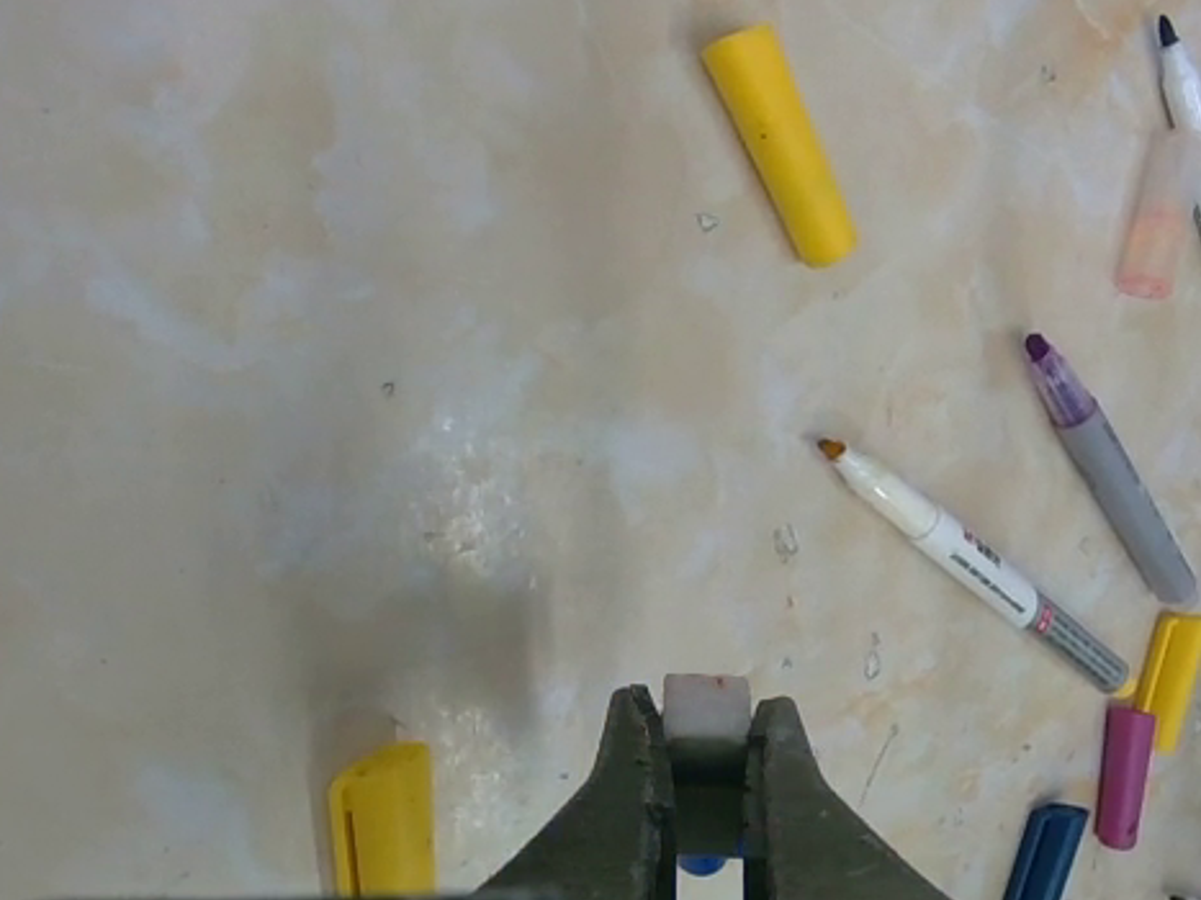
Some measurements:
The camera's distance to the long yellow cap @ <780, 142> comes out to 17.0 centimeters.
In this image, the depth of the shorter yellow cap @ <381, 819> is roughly 14.9 centimeters.
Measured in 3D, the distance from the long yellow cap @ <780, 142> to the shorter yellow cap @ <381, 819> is 12.7 centimeters.
